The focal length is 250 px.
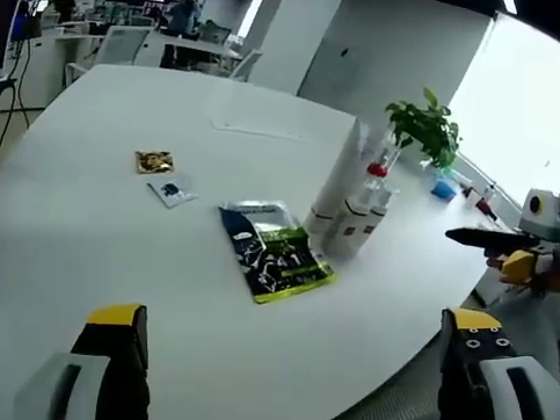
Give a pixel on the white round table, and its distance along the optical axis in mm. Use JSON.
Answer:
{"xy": [94, 272], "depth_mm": 194}

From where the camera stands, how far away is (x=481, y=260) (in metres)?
0.554

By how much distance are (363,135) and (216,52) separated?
2470 mm

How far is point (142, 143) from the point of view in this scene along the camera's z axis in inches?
15.27

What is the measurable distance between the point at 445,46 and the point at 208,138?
290.8 centimetres

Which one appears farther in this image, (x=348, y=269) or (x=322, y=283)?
(x=348, y=269)

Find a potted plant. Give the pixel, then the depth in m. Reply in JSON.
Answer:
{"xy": [424, 130], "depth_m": 0.877}

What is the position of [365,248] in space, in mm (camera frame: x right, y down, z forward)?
(144, 66, 393)

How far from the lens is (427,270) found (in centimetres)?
40.4

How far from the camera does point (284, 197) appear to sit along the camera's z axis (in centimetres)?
42.0

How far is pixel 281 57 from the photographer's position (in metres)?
2.689

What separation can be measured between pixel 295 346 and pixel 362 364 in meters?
0.082

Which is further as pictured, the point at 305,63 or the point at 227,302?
the point at 305,63

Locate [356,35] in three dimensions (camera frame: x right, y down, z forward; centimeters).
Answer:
(107.3, -253.0, 277.4)

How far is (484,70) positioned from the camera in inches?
60.50

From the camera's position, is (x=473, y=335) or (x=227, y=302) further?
(x=227, y=302)

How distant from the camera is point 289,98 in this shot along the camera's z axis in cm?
111.3

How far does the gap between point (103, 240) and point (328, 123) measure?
37.49 inches

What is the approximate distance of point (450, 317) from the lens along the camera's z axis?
81 mm
